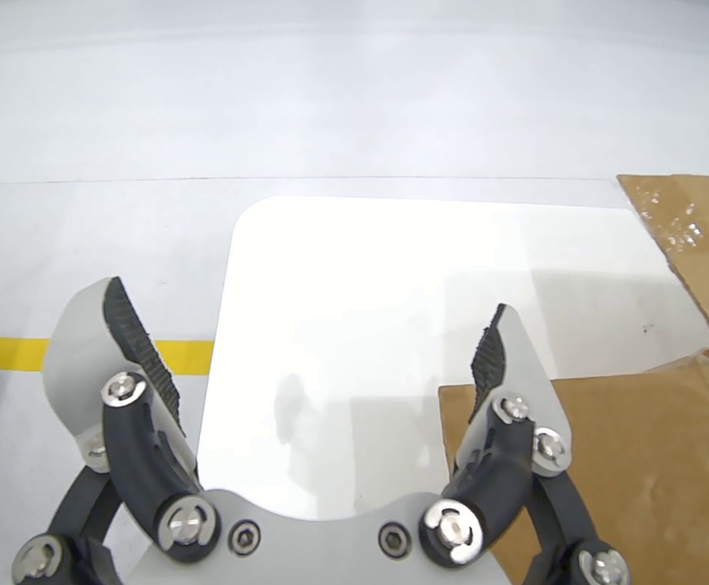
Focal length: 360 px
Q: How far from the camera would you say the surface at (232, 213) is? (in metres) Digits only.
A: 1.15
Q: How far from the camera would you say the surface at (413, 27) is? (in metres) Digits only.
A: 1.66
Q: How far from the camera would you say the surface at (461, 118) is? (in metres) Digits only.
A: 1.42
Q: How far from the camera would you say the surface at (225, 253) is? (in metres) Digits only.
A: 1.09
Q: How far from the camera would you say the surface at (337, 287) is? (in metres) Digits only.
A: 0.33
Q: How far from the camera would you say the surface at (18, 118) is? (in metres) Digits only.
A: 1.27
